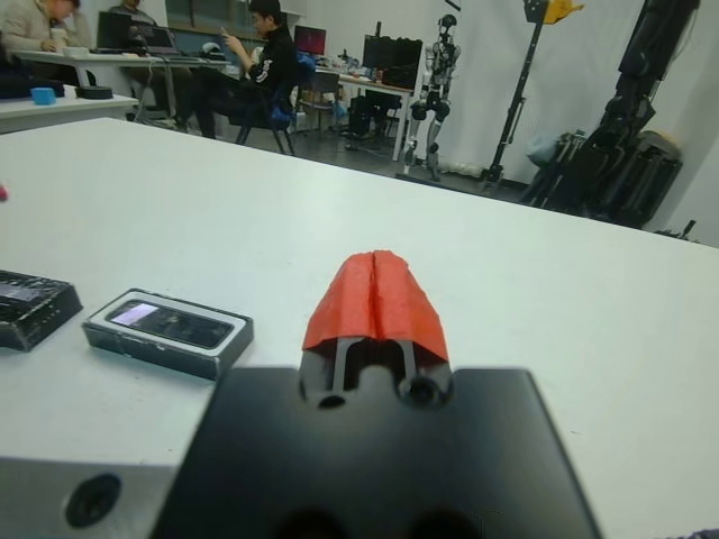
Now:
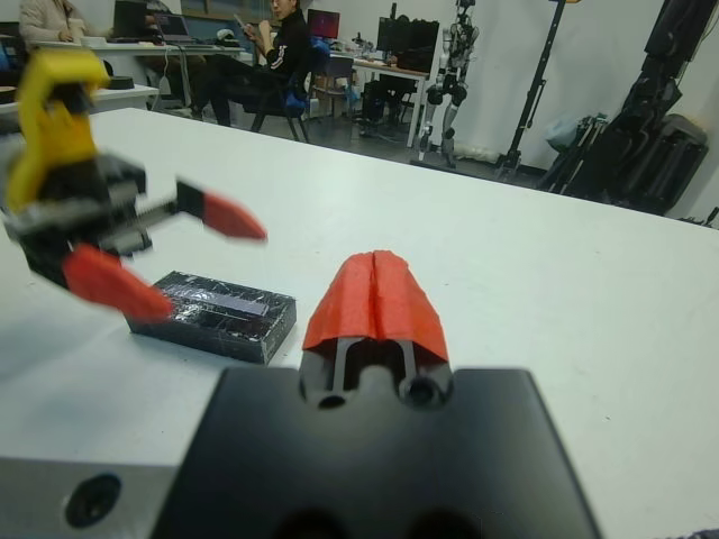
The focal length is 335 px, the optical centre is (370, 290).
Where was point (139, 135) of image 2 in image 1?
[114, 144]
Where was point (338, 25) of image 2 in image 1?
[325, 41]
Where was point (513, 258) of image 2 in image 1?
[489, 270]
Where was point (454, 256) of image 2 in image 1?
[430, 268]
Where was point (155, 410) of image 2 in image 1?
[103, 432]
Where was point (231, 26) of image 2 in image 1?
[218, 40]
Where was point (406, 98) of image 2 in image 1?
[391, 113]
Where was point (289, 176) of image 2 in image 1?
[266, 187]
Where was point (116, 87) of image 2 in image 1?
[94, 96]
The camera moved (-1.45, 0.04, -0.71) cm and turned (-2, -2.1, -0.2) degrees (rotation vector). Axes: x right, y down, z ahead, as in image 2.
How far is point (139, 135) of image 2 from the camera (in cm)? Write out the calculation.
In image 1: (114, 144)
Lens distortion: small
Without the rotation = (114, 144) rotated by (2, 2.1, 0.2) degrees = (130, 133)
Disparity in x = 130 − 139 = -9 px, too small to triangulate
Depth by eye ≈ 64.7 cm
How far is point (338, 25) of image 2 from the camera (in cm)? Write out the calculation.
In image 1: (325, 41)
Lens distortion: small
Without the rotation = (325, 41) rotated by (2, 2.1, 0.2) degrees = (337, 23)
Disparity in y = 23 − 25 = -2 px, too small to triangulate
Depth by eye ≈ 331.7 cm
